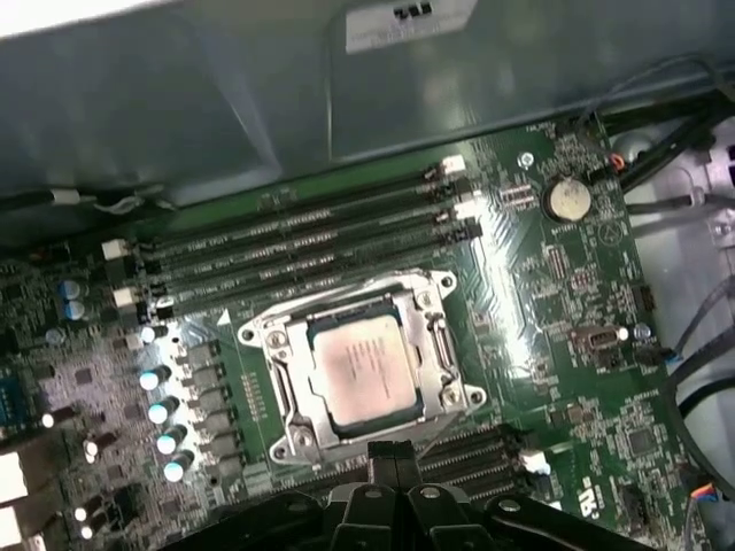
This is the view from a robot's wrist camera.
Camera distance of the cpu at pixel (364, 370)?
20.2 centimetres
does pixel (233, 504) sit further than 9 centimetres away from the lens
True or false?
true
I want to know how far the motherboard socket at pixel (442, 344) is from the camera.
20.7 centimetres
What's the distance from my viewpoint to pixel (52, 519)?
19.2 centimetres
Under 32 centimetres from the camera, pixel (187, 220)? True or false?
true
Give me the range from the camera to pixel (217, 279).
20.4 centimetres
